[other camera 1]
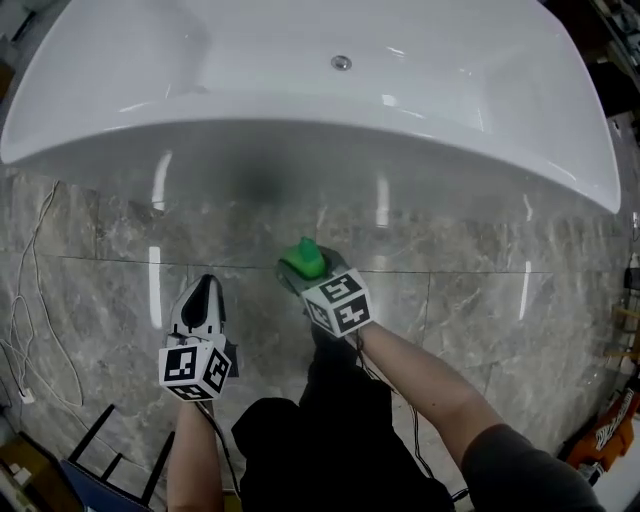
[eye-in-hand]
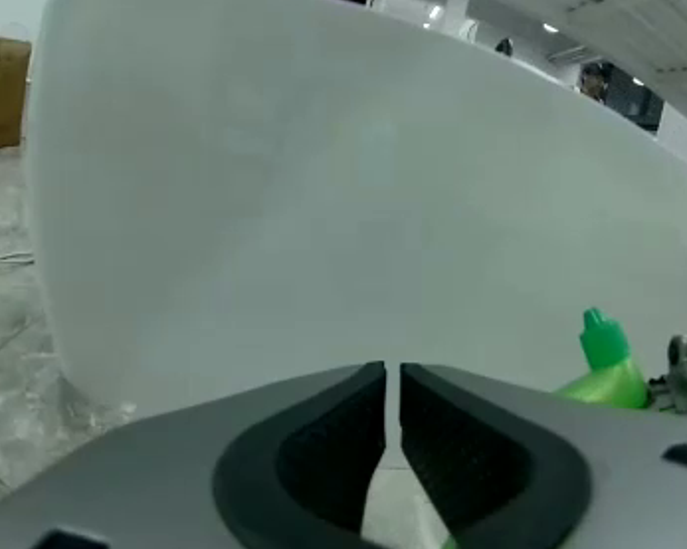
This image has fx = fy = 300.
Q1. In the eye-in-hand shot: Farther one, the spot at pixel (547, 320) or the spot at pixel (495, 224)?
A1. spot at pixel (547, 320)

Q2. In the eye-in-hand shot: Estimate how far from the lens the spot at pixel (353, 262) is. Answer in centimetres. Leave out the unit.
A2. 30.2

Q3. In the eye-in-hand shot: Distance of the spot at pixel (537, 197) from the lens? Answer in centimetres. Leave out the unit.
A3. 25.9

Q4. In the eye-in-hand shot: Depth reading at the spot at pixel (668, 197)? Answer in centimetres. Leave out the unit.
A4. 24.5

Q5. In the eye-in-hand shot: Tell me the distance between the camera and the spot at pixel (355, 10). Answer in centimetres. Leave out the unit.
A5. 19.0

